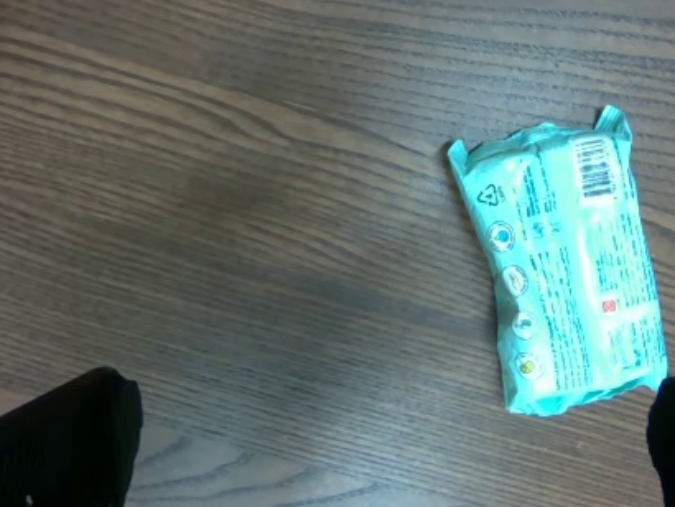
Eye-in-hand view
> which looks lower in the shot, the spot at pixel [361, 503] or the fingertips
The spot at pixel [361, 503]
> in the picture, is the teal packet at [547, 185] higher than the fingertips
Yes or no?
Yes
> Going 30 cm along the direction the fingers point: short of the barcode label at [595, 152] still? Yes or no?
No
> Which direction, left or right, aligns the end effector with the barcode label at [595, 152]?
Right
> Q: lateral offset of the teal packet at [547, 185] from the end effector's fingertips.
Right by 7 cm
